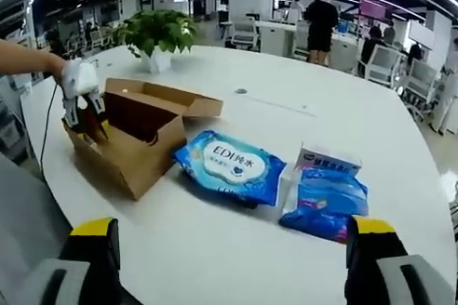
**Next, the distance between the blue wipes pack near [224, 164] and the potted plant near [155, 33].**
~0.657 m

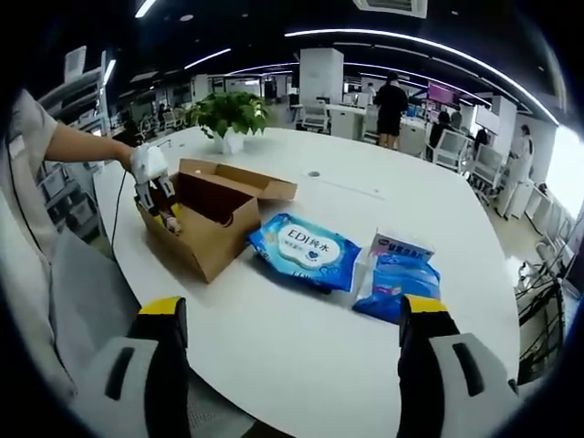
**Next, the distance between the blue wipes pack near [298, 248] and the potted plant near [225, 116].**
~0.657 m

